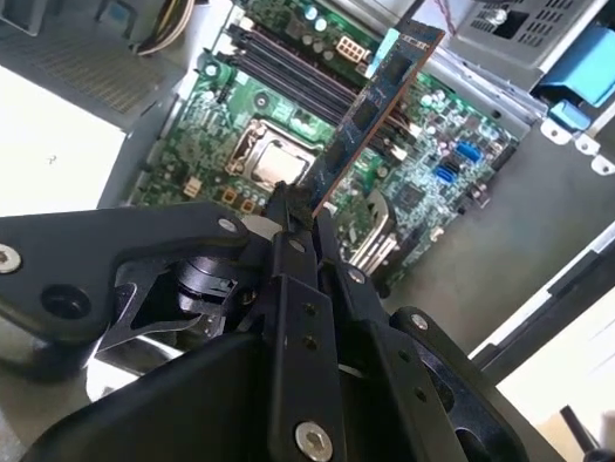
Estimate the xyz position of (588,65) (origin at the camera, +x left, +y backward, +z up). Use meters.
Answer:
(-0.125, -0.212, 0.074)

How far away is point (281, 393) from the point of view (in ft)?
0.22

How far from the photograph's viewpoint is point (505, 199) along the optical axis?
14.44 inches

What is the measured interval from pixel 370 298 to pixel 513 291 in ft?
0.76

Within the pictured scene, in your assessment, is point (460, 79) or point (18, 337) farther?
point (460, 79)

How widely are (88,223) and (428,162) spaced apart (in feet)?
1.11

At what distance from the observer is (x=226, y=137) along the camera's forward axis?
1.216ft

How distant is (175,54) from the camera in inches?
13.60

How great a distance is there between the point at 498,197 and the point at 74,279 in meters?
0.36

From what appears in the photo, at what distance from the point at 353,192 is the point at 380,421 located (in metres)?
0.32

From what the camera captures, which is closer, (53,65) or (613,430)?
(53,65)

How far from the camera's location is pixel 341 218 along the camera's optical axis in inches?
15.59

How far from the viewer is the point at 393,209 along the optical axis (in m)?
0.35

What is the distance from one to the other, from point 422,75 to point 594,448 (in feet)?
2.70

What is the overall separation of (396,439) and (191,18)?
1.097ft

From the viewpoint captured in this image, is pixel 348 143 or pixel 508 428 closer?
pixel 508 428

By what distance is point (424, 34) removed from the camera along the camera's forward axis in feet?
0.46

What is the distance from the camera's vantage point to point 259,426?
0.07m

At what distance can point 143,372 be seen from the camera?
290 millimetres

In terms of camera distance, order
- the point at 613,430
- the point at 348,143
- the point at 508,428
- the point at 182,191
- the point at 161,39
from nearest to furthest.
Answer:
the point at 508,428, the point at 348,143, the point at 161,39, the point at 182,191, the point at 613,430

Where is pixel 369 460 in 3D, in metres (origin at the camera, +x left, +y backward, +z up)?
(-0.010, -0.073, -0.036)

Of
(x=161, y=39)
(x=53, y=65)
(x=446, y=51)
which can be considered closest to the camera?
(x=53, y=65)

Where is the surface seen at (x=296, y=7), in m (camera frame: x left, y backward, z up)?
(0.008, -0.325, 0.156)
